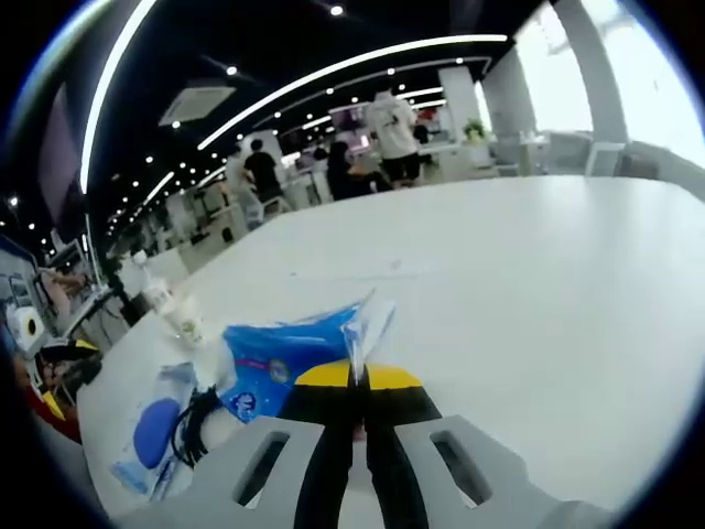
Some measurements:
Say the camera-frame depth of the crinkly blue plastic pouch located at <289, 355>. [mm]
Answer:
136 mm
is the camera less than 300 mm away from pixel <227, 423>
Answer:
yep
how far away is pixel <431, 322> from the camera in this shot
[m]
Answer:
0.236 m
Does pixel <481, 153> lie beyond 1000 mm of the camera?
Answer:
yep
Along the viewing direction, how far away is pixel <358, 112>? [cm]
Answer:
271.1 cm
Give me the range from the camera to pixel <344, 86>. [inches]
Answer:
159.6 in
